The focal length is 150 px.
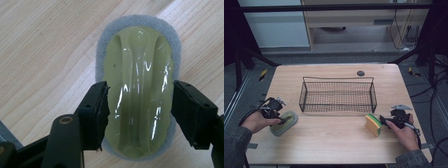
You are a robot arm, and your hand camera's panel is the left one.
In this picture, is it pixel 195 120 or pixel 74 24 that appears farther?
pixel 74 24

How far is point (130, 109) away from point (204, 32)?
0.382 feet

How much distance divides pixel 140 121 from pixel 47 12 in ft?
0.500

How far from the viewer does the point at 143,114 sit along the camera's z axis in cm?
9.8

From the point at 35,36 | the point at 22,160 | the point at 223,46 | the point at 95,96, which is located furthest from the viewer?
the point at 35,36

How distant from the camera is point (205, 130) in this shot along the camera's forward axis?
69mm

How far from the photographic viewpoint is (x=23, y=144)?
18.6cm

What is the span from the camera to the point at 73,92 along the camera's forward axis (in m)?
0.172

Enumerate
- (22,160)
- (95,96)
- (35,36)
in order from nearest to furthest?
(22,160), (95,96), (35,36)

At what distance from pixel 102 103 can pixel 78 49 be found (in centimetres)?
10.1

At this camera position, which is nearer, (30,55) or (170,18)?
(170,18)

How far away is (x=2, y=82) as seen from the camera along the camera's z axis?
0.609 feet

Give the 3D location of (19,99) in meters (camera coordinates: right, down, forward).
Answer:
(-0.106, 0.018, 0.183)

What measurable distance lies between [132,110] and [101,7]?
0.388 feet

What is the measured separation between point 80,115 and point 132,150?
5.1cm

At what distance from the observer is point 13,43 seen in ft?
0.590

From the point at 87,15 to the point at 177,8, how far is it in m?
0.093

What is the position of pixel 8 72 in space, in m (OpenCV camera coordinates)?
(-0.117, -0.013, 0.183)

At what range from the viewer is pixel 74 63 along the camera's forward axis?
0.169 metres

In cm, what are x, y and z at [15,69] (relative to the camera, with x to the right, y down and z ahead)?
(-10.8, -1.7, 18.2)

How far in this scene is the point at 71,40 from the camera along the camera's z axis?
16.8 cm

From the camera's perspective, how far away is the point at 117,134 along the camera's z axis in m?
0.106

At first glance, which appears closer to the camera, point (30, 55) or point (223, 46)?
point (223, 46)
